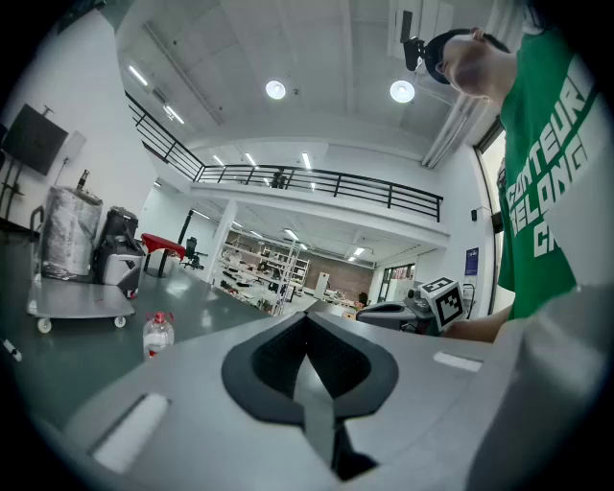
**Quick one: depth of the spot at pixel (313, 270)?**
7.91 meters

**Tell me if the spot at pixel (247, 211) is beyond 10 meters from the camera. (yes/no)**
No

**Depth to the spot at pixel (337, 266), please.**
7.75 meters

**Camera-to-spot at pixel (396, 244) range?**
4.11 meters

